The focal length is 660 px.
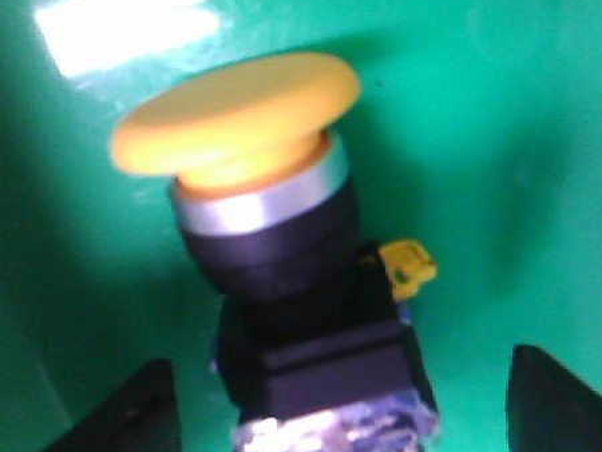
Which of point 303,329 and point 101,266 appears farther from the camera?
point 101,266

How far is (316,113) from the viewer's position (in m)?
0.092

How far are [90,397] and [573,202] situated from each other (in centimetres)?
10.3

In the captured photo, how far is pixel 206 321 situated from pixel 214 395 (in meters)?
0.018

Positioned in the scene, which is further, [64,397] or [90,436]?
[64,397]

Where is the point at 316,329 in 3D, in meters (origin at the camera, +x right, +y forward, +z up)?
(0.003, 0.107, -0.017)

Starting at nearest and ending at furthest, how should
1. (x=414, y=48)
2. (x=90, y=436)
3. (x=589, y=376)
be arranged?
1. (x=90, y=436)
2. (x=414, y=48)
3. (x=589, y=376)

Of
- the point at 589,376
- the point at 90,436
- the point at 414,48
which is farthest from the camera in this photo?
the point at 589,376

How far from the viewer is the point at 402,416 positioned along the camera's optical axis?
0.367 feet

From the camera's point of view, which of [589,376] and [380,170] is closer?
[380,170]

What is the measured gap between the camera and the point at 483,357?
0.143 metres

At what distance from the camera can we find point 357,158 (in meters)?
0.124

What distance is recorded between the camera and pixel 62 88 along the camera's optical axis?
0.116 metres

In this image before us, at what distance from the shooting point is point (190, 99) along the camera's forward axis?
0.099 m

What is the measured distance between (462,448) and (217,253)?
87 mm

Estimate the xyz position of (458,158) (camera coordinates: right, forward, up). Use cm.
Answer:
(3.0, 12.5, 1.3)

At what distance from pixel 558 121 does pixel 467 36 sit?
0.97 inches

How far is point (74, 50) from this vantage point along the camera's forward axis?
113mm

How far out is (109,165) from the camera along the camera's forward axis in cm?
12.1

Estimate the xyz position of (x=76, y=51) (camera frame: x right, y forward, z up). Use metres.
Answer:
(-0.037, 0.113, 0.029)

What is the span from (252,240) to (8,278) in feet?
0.168

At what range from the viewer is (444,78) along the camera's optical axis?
0.390 ft

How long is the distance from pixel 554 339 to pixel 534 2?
0.071m
